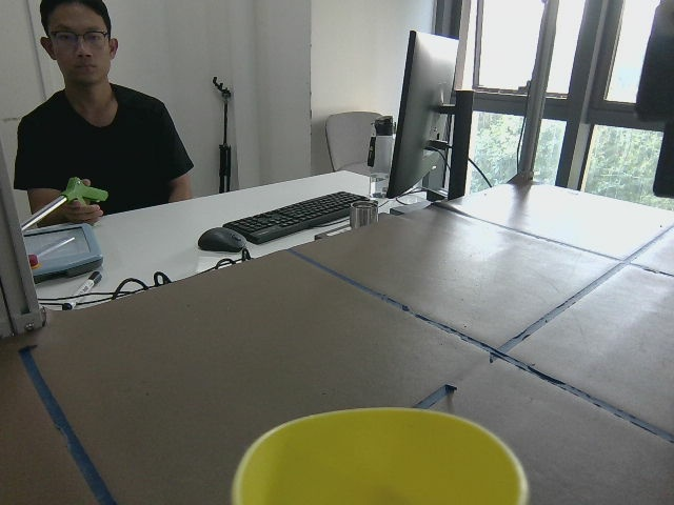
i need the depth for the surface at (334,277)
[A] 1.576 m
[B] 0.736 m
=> [B]
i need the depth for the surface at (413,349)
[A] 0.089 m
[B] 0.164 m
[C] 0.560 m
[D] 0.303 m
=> [C]
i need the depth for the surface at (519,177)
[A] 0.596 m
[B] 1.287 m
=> [B]
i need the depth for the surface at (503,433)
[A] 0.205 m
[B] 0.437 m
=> [B]
